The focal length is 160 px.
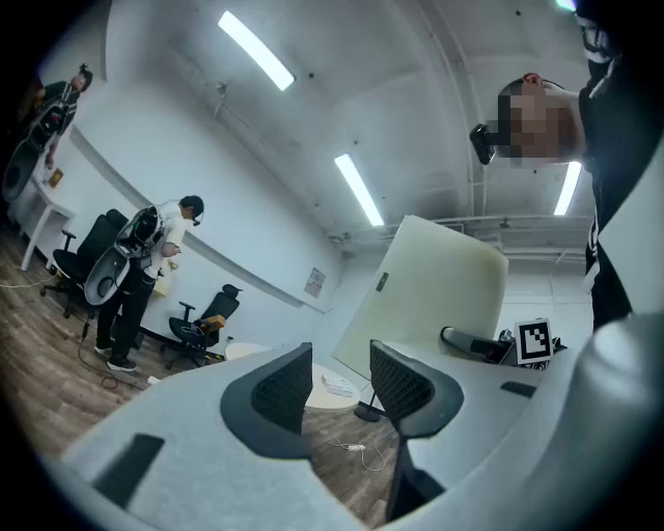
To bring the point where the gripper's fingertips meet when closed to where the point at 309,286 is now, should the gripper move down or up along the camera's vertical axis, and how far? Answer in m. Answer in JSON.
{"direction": "down", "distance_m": 0.392}

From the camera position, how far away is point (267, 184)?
2393mm

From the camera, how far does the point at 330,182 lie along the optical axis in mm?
2519

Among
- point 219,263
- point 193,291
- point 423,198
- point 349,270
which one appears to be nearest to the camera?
point 193,291

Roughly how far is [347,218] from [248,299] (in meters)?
2.418

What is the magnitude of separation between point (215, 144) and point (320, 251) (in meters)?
2.730

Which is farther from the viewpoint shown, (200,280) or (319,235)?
(319,235)

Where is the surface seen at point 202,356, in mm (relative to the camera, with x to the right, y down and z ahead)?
(-1842, 1269, 1613)

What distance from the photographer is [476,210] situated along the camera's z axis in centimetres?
199.6

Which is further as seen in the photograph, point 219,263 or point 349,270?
point 349,270

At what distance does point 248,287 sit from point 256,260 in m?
0.461

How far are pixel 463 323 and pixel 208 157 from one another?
9.879ft

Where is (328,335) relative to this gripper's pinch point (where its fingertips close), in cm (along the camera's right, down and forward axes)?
(-15.7, 144.4, 305.5)

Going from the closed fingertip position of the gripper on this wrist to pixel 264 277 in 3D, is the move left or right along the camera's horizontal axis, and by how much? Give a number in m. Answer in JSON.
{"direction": "left", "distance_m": 1.172}

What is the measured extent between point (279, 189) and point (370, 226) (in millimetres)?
1783

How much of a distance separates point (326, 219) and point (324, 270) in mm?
1114

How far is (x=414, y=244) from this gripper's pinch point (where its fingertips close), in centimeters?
25.8

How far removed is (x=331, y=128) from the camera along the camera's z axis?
1.722 meters

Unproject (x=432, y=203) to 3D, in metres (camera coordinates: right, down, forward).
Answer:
(1.604, -1.022, 2.271)

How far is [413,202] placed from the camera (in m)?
2.403

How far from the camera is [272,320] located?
2639 millimetres

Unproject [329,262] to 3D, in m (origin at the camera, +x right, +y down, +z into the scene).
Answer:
(-0.138, -0.053, 3.626)

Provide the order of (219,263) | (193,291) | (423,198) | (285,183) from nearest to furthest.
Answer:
(193,291), (219,263), (423,198), (285,183)

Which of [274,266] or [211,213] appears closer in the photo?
[211,213]

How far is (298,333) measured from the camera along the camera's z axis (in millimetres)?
3001

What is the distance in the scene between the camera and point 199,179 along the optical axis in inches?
63.04

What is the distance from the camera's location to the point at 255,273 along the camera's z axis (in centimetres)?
231.6
